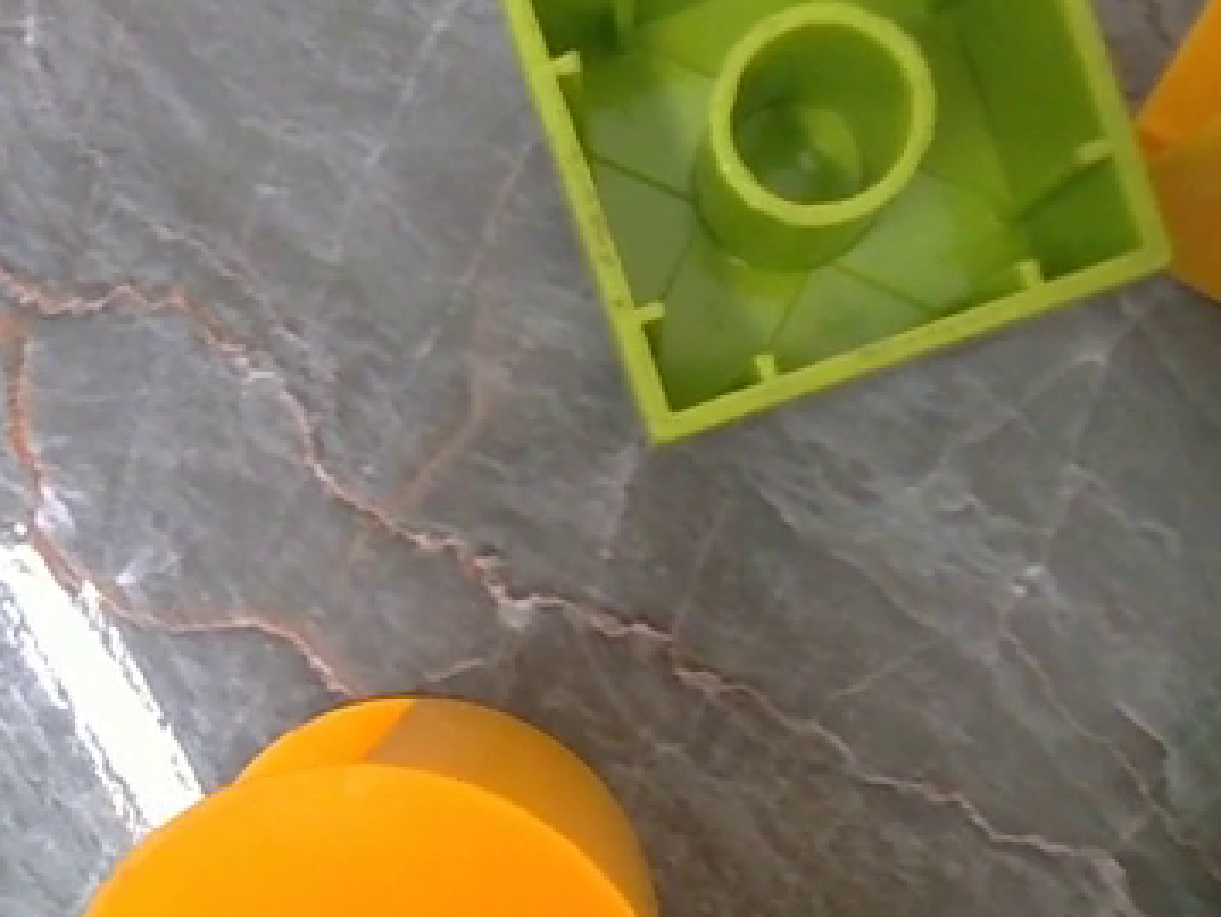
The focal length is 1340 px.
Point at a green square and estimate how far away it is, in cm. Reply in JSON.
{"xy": [820, 76], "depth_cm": 8.8}
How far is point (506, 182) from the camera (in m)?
0.105
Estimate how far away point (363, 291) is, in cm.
10.7
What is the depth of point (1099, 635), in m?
0.101
